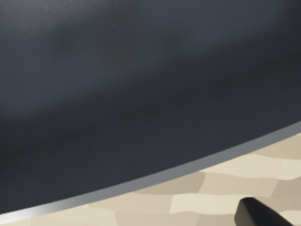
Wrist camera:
camera to the point at 68,146 distance pls
=> 195 mm
how far away is the point at 267,29 from the camera in this shot
=> 191 mm
Which one's nearer, the point at 216,199 or the bin at 118,55?
=> the bin at 118,55
need distance the point at 12,128 to the bin at 118,55
=> 98 mm
What's the z-distance of the point at 300,4 from the camera?
=> 184 mm
The point at 12,128 is how far from the camera?
=> 209 mm
Compared with the point at 38,201, is the point at 82,94 closer to the camera? Write 1 for yes and 0 for no.
=> 0
